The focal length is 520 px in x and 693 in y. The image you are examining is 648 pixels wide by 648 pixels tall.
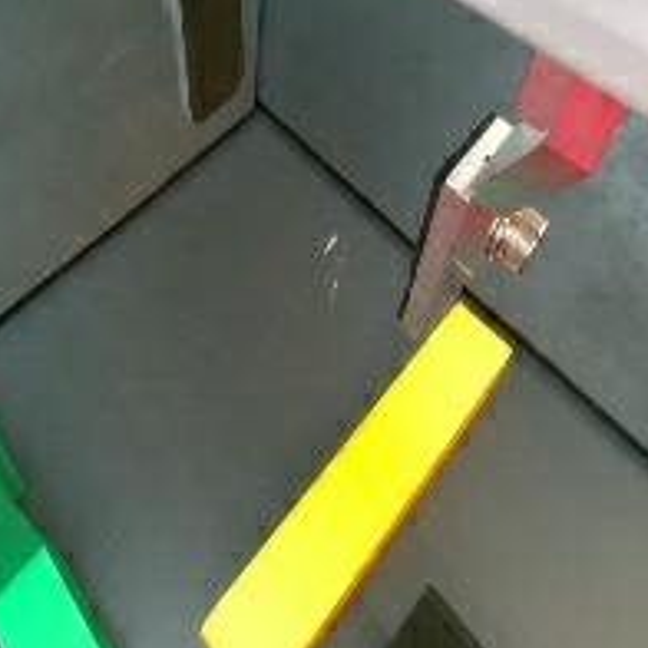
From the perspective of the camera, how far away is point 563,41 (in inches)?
2.47

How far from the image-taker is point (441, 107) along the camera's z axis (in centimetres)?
36.1

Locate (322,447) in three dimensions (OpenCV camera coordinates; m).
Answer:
(-0.002, 0.055, 0.311)

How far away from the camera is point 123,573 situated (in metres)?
0.271

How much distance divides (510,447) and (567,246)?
0.101 metres

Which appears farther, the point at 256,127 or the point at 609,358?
the point at 256,127

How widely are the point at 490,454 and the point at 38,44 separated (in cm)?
35.0

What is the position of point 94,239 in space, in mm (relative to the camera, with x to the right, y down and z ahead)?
(-168, -46, 362)

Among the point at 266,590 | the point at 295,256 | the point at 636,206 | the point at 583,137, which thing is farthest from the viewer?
the point at 295,256

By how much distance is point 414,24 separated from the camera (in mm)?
359

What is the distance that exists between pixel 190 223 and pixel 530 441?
254mm

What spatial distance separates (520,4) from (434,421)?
233 millimetres

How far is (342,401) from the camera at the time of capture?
12.80 inches

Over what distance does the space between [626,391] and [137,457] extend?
0.291 metres

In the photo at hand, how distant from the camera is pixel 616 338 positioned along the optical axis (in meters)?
0.326

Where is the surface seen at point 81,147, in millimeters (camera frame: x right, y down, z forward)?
(-171, -93, 345)

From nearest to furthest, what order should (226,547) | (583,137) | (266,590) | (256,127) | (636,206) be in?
1. (583,137)
2. (266,590)
3. (226,547)
4. (636,206)
5. (256,127)

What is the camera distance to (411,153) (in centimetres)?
37.5

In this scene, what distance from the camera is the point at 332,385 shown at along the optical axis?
0.329 metres

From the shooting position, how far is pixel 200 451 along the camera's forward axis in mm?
303

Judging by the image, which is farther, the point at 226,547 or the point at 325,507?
the point at 226,547

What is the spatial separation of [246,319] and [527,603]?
0.664 ft

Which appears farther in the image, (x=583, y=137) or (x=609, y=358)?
(x=609, y=358)
